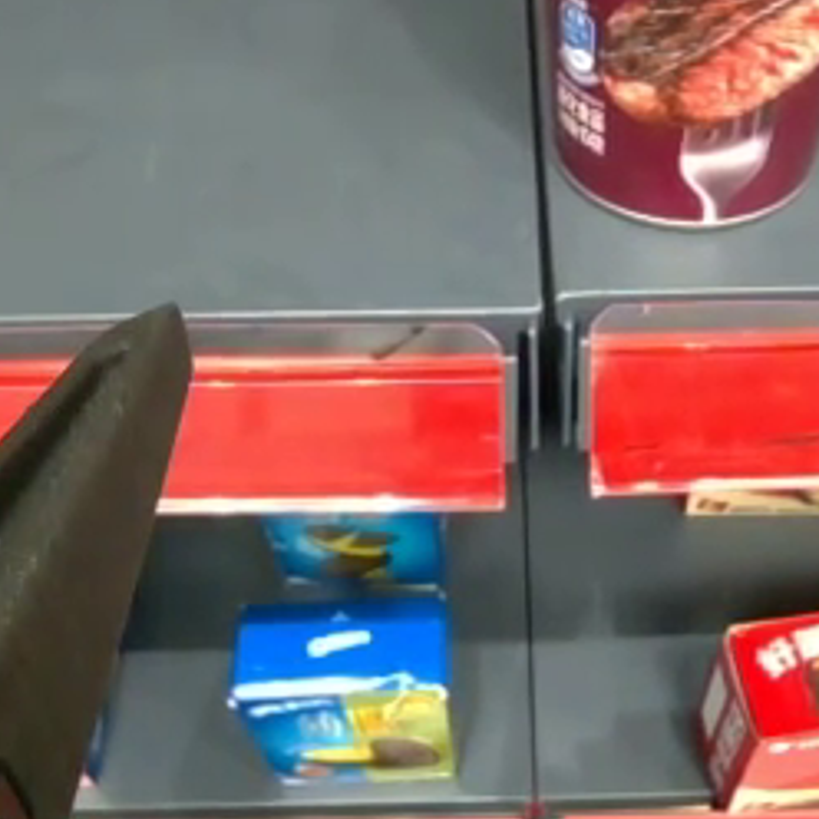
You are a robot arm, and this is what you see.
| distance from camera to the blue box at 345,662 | 49 centimeters |
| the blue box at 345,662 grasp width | 10 centimeters |
